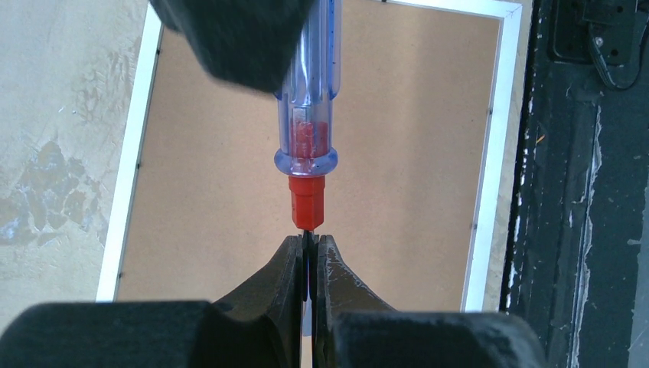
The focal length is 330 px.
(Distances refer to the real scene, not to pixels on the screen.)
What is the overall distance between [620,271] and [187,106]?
421 mm

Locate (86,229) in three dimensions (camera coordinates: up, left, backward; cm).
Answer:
(-3.9, 22.5, -30.2)

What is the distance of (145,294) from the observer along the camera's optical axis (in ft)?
0.965

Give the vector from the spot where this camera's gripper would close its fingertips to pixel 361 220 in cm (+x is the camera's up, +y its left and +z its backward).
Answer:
(-0.5, -3.6, -14.7)

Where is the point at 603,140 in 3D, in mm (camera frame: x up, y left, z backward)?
(43, -252, -299)

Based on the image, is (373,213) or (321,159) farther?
(373,213)

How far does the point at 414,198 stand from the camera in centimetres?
29.6

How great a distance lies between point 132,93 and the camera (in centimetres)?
30.4

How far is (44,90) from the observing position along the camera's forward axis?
306mm

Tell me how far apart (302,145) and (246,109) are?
0.715ft

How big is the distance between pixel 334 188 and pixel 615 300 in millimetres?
273

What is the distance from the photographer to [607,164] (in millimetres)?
298

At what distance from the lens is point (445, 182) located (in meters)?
0.297

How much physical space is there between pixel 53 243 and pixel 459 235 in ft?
1.223

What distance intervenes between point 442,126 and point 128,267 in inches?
12.31

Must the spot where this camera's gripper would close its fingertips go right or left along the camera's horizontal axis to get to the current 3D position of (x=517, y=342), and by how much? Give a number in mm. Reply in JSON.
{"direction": "right", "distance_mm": 26}

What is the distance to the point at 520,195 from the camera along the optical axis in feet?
0.992

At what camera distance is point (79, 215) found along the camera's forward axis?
302mm

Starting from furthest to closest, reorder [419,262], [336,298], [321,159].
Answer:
[419,262]
[321,159]
[336,298]

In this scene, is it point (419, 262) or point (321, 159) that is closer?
point (321, 159)

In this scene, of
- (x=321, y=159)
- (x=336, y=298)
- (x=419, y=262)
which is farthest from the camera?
(x=419, y=262)

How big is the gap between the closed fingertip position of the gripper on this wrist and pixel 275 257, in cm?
3.5

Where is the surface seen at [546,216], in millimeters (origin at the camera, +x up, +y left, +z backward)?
(-27, -199, -300)

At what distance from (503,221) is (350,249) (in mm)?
145

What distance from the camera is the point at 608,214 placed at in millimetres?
297

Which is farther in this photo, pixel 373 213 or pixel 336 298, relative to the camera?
pixel 373 213

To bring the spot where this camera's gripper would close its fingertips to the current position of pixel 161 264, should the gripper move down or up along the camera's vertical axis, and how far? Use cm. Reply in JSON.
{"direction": "down", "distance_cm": 4.4}
